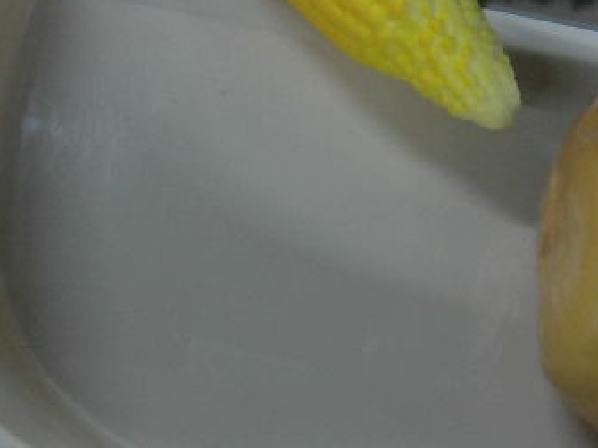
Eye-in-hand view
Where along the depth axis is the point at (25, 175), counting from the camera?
roughly 21.8 centimeters
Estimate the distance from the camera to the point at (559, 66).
roughly 24.1 centimeters
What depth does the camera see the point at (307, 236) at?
roughly 21.7 centimeters
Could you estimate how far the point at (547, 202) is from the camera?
roughly 20.3 centimeters
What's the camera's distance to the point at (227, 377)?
roughly 20.2 centimeters
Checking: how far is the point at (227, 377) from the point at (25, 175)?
roughly 7.5 centimeters
